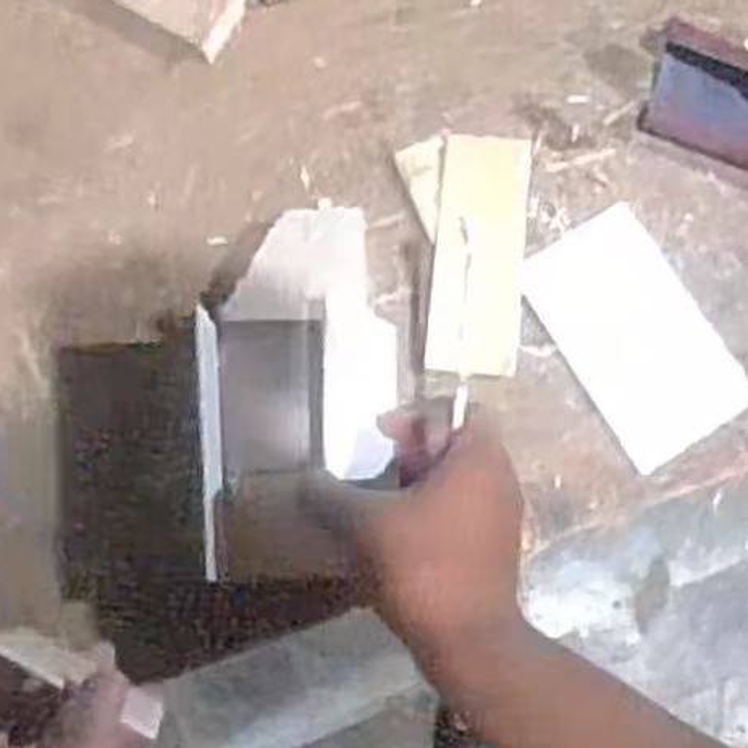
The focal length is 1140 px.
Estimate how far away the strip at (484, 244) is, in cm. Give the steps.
Edge pixels: (484, 136), (467, 381)
Actual size ≈ 13.0 cm
Apparent size = √((484 − 467)² + (381 − 136)²) = 246 px
Depth = focal length × actual size / apparent size = 1140 × 13.0 / 246 = 60.2 cm
